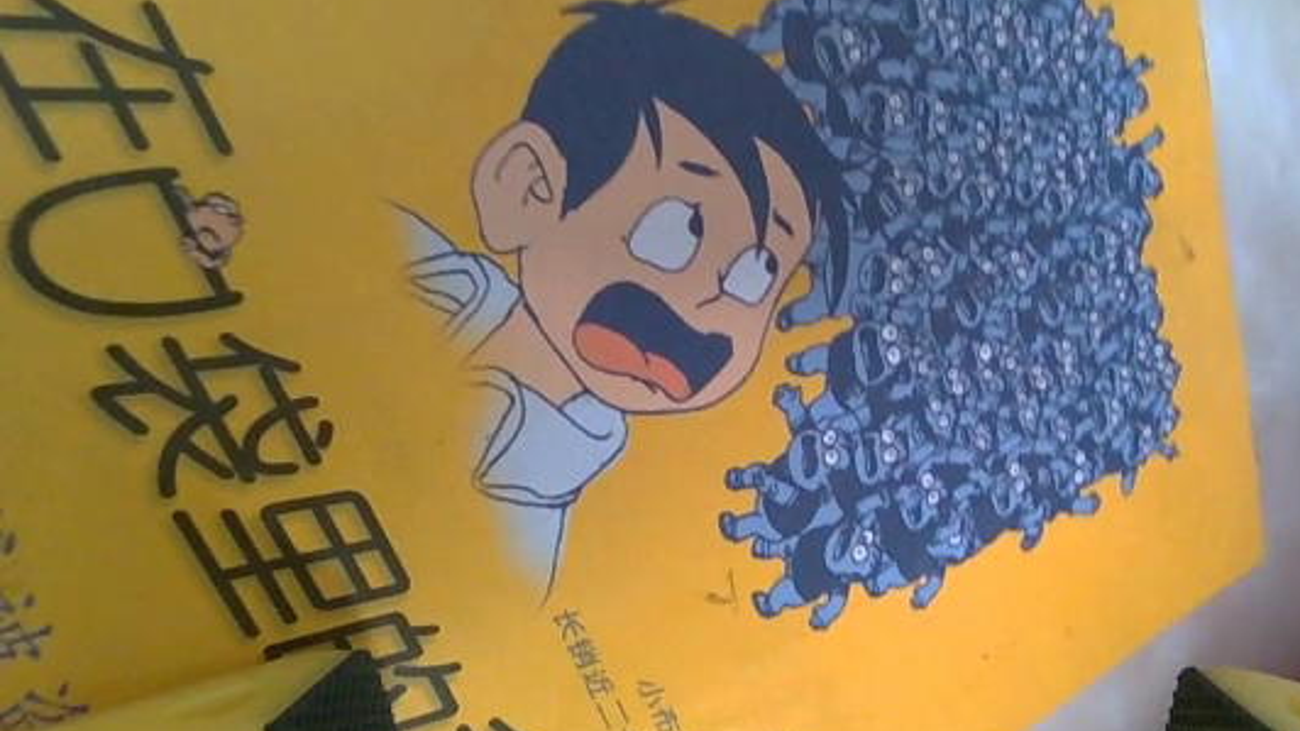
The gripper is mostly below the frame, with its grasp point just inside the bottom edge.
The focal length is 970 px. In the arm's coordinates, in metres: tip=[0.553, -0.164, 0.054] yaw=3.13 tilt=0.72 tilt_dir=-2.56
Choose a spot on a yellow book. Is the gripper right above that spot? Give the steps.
Yellow book: at (612, 255)
Spot straight below the gripper: (643, 631)
Error right in the picture: about -0.005 m
Error up in the picture: about 0.044 m
Picture right, in the arm's axes = (cos(yaw), sin(yaw)) = (cos(3.13), sin(3.13)) = (-1.000, 0.012)
Picture up, in the arm's axes = (-sin(yaw), cos(yaw)) = (-0.012, -1.000)
Move = error right * picture right + error up * picture up = -0.005 * (-1.000, 0.012) + 0.044 * (-0.012, -1.000) = (0.004, -0.044) m
Target = tip + move = (0.553, -0.164) + (0.004, -0.044) = (0.557, -0.208) m
Distance to move = sqrt(0.004^2 + (-0.044)^2) = 0.044 m
Lined up (within 0.02 m)? 0.044 >= 0.02, so no
